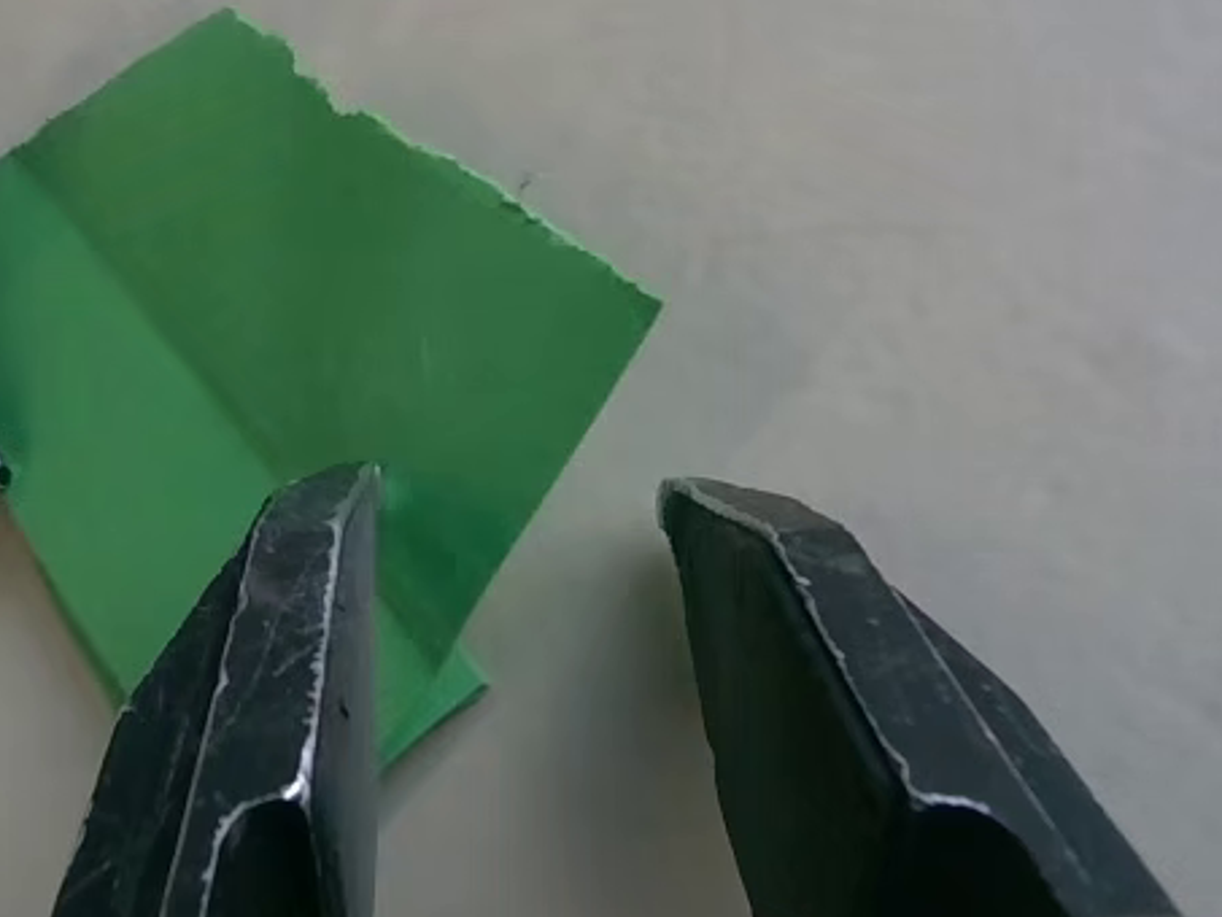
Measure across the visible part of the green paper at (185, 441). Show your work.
Actual span ≈ 7.5 cm
Edge pixels: (68, 616), (393, 133)
Apparent span = √((393 - 68)² + (616 - 133)²) = 582 px
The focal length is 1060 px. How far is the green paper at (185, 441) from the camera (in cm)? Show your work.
Depth = focal length · actual span / apparent span = 1060 · 7.5 / 582 = 13.7 cm
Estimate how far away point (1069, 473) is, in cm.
9.3
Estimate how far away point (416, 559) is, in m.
0.11
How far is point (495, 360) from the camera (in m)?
0.11
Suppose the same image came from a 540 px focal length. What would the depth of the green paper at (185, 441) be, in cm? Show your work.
Depth = focal length · actual span / apparent span = 540 · 7.5 / 582 = 7.0 cm
